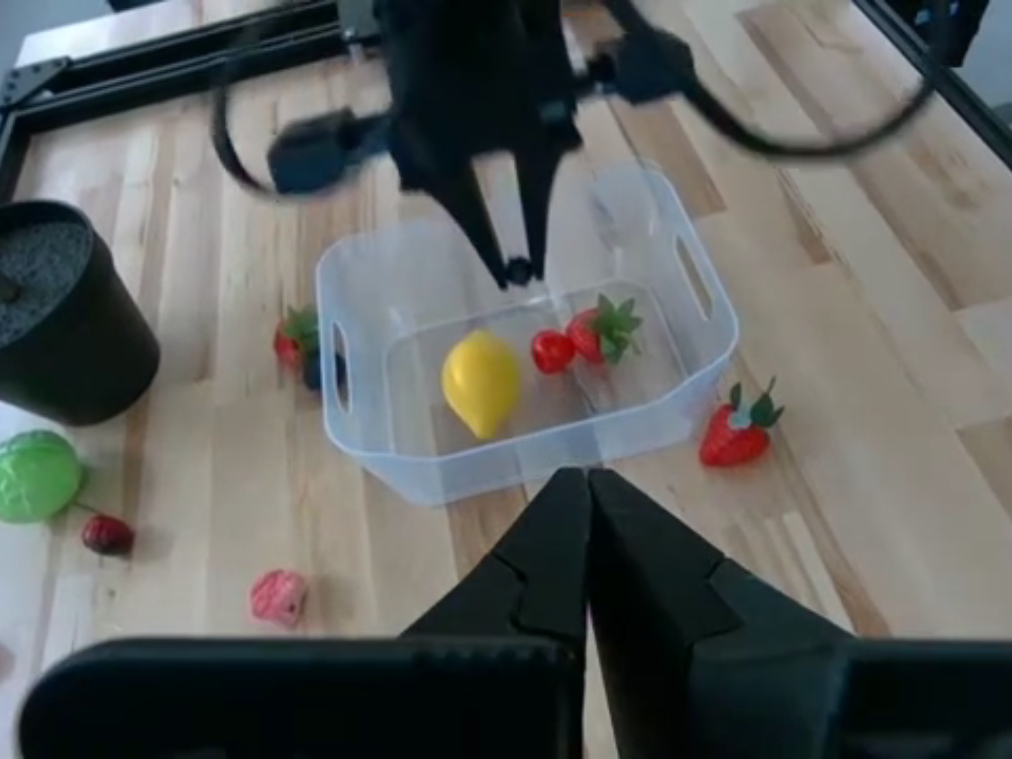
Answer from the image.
Suppose the strawberry near (736, 441) is pushed on its left side, camera view. Does it slide toward the lemon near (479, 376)?
(1) no (2) yes
(1)
Which direction should the lemon be nudged, left or right, to bring it sideways toward the strawberry near (736, 441) in the picture?
(1) left (2) right
(2)
If someone blew on the dark pot near (72, 370) from the side facing the middle of the photo, which way would it drift in the image, left or right?
(1) right (2) left
(2)
